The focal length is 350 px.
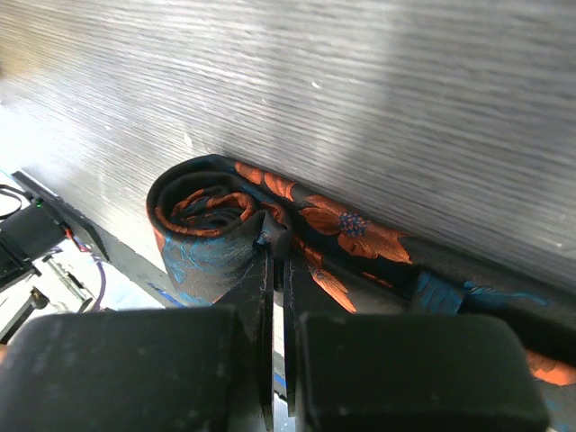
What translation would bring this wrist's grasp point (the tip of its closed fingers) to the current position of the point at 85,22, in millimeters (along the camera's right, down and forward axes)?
(-87, -103, 4)

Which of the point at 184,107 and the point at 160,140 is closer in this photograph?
the point at 184,107

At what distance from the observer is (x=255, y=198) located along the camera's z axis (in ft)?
0.45

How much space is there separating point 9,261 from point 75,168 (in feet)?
0.65

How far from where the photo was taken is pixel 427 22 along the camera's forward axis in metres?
0.07

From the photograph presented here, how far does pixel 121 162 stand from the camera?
0.23m

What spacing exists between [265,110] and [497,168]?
72 millimetres

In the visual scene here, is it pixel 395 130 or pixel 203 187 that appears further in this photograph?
pixel 203 187

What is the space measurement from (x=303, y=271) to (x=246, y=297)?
0.03 metres

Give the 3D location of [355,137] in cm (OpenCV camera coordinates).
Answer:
(2.0, -2.3, 10.3)

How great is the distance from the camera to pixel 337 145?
10.9 centimetres

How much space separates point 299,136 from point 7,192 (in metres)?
0.58

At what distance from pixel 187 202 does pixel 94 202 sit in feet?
0.81

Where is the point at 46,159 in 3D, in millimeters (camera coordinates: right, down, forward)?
(-244, -56, 350)

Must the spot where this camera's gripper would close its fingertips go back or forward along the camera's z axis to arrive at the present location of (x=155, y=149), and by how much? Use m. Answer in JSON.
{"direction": "forward", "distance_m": 0.038}

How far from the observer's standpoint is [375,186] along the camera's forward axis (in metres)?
0.11

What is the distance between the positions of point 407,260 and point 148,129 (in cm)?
14.0

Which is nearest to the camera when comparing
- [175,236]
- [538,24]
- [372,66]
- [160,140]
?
[538,24]

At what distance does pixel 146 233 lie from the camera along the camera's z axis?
0.972 ft

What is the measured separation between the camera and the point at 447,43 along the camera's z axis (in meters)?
0.07

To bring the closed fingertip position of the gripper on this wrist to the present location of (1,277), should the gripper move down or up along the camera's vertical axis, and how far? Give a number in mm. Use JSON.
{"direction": "down", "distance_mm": 53}

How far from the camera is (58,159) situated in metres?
0.32

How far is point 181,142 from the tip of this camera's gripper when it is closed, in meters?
0.07

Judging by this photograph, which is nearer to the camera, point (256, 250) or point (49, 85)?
point (256, 250)

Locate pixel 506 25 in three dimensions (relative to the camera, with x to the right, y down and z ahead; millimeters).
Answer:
(41, -36, 66)

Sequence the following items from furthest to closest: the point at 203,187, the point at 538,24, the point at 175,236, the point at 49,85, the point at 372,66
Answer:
1. the point at 49,85
2. the point at 203,187
3. the point at 175,236
4. the point at 372,66
5. the point at 538,24

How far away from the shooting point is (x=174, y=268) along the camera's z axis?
0.454 ft
